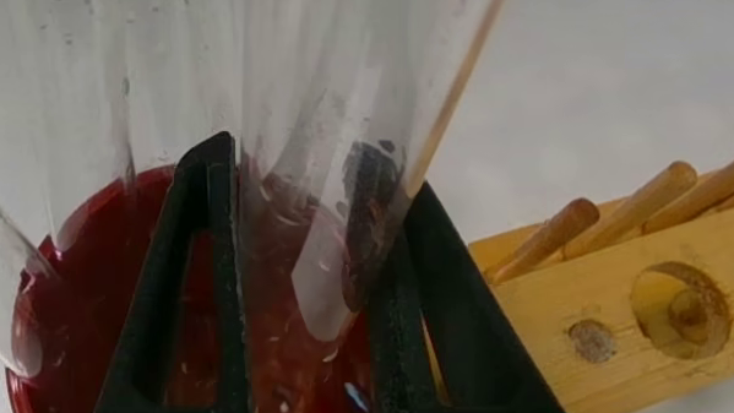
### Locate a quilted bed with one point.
I can't answer that: there isn't a quilted bed in the photo.

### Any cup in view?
yep

